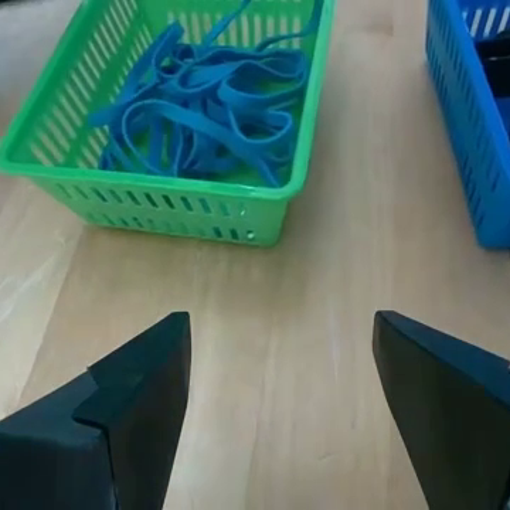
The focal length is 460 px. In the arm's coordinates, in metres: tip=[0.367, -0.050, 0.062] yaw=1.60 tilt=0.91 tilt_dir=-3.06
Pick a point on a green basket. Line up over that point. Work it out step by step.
Green basket: pixel (230, 211)
Going straight down, the gripper lands at: (279, 411)
Error right in the picture ≈ -0.015 m
Error up in the picture ≈ 0.061 m
Picture right, in the arm's axes = (cos(yaw), sin(yaw)) = (cos(1.60), sin(1.60)) = (-0.029, 1.000)
Picture up, in the arm's axes = (-sin(yaw), cos(yaw)) = (-1.000, -0.029)
Move = error right × picture right + error up × picture up = -0.015 × (-0.029, 1.000) + 0.061 × (-1.000, -0.029) = (-0.061, -0.017) m
Target = tip + move = (0.367, -0.050) + (-0.061, -0.017) = (0.306, -0.067) m
Length of the move = √((-0.061)² + (-0.017)²) = 0.063 m
Lined up before the move (within 0.02 m)? 0.063 ≥ 0.02, so no
